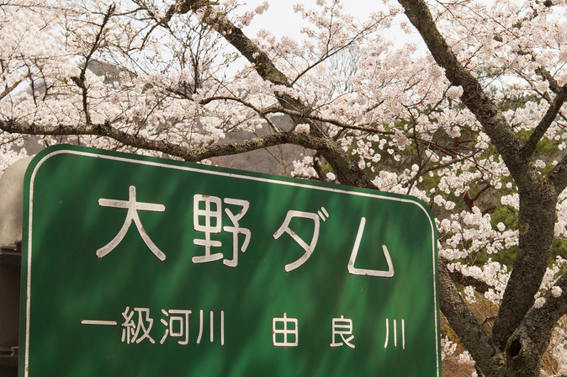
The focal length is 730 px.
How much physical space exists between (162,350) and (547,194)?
14.3ft

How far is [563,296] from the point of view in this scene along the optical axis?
5.09 m

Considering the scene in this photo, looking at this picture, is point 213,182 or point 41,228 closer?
point 41,228

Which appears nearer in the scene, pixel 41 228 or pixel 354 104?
pixel 41 228

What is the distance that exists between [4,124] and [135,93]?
4282 mm

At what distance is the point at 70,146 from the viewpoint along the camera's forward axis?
207 cm

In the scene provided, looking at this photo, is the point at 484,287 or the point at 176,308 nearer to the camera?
the point at 176,308

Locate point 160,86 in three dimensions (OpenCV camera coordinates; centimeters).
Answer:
(-137, -113, 820)

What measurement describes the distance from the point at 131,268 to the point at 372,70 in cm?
754

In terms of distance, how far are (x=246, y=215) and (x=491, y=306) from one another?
11.5 m

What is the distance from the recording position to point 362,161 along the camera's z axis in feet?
50.7

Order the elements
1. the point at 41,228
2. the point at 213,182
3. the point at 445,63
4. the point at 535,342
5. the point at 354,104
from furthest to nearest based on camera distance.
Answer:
the point at 354,104 → the point at 445,63 → the point at 535,342 → the point at 213,182 → the point at 41,228

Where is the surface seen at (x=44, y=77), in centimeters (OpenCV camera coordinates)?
(-338, -156, 1052)

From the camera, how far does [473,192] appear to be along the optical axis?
18.5 metres

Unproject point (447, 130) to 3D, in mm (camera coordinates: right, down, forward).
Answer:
(2109, -742, 9322)

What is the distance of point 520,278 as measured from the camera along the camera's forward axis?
5595mm

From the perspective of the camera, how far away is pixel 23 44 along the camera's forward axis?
406 inches

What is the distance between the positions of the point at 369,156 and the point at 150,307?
44.5 ft

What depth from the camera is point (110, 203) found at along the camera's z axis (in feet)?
6.89

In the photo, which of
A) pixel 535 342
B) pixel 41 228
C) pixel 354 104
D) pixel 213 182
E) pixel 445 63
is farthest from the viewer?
pixel 354 104

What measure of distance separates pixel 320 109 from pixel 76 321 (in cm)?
632

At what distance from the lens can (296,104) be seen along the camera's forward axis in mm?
6703

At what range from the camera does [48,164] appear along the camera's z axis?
203 cm
